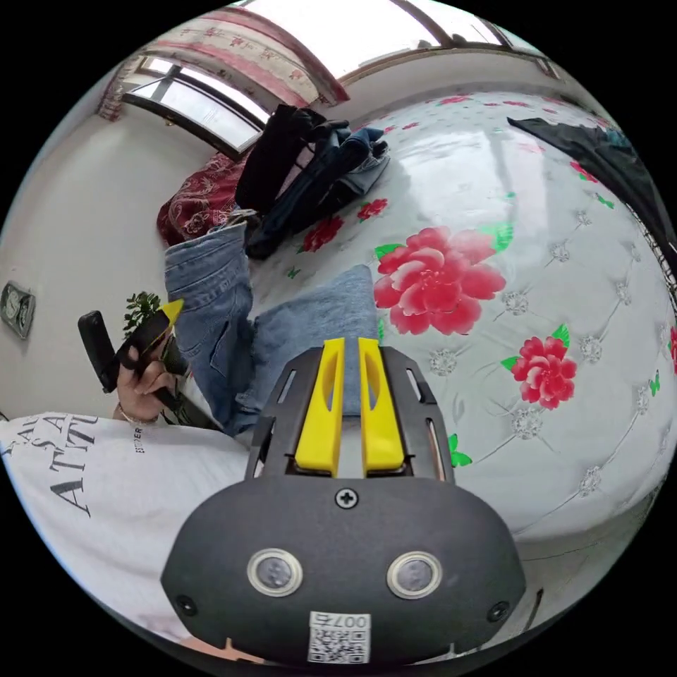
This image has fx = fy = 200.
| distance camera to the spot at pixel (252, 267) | 74 cm |
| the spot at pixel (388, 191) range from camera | 40 cm |
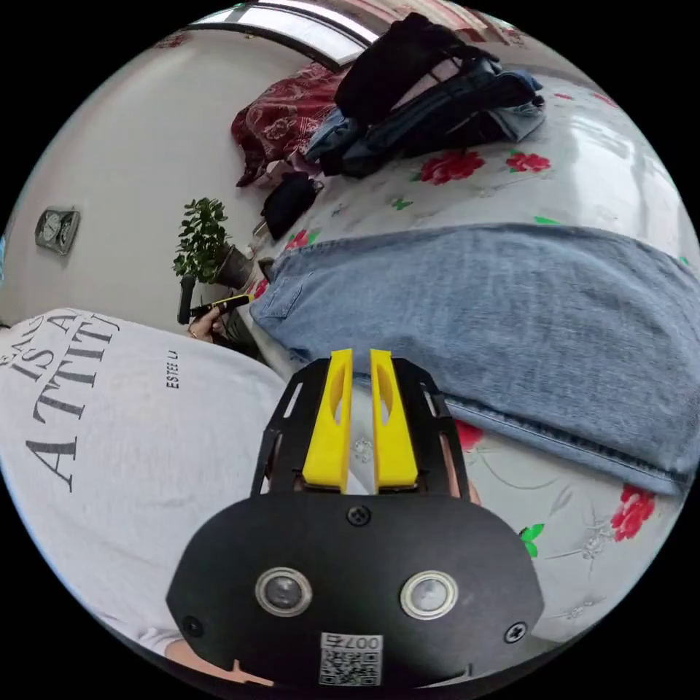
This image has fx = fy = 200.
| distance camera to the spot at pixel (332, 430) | 7 cm |
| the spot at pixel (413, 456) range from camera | 6 cm |
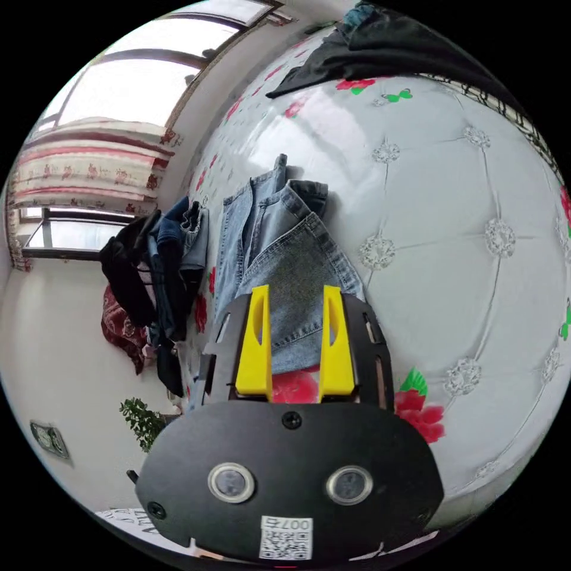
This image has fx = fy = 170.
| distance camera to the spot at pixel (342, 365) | 7 cm |
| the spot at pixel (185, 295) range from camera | 52 cm |
